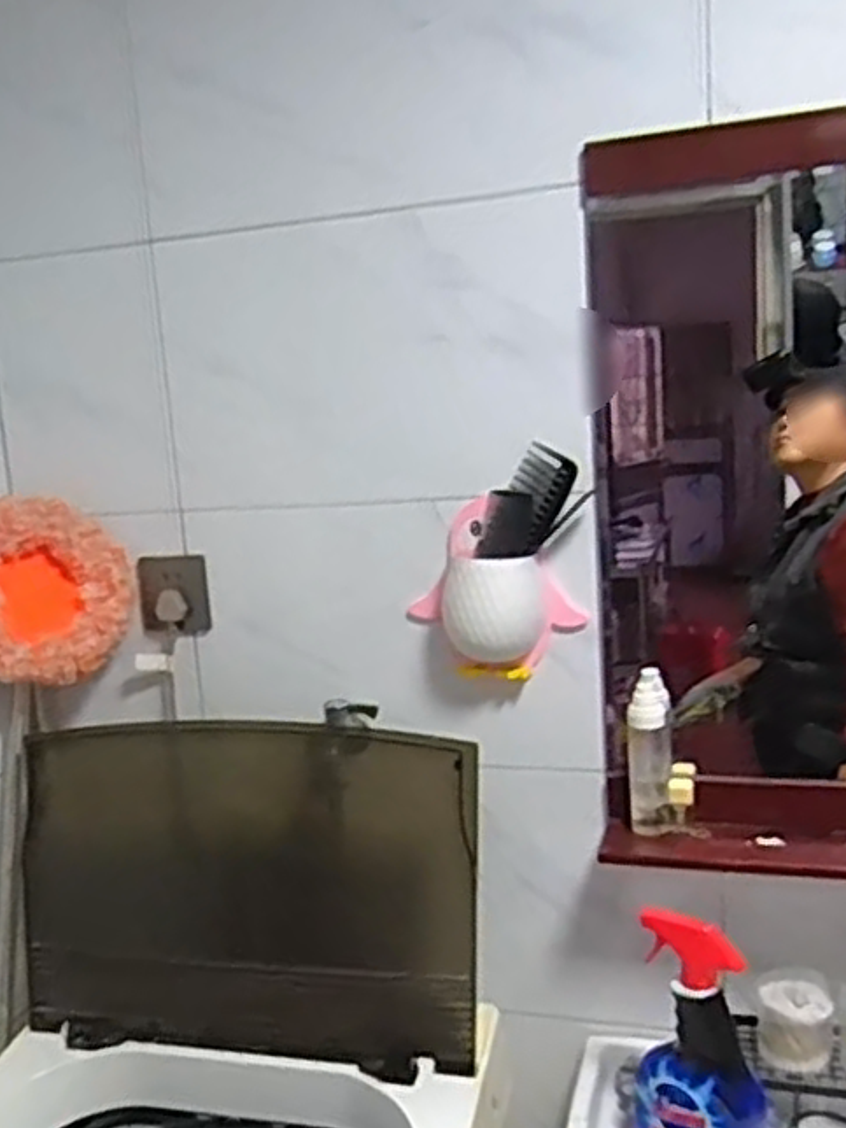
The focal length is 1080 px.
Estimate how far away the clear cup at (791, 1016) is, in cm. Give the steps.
Endpoints: (795, 969), (795, 1075)
Physical span ≈ 10.5 cm
Apparent span = 1075 - 969 = 106 px
Depth = focal length * physical span / apparent span = 1080 * 10.5 / 106 = 107.0 cm
